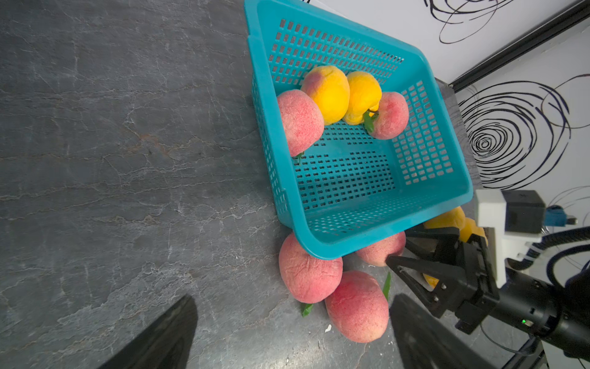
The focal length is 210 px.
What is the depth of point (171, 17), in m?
0.271
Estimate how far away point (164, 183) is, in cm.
22.2
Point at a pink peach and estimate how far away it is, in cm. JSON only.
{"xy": [312, 275], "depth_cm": 21.2}
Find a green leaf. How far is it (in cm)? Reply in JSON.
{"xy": [304, 310], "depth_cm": 25.9}
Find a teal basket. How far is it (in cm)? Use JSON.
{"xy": [363, 187], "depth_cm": 36.6}
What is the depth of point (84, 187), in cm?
19.0
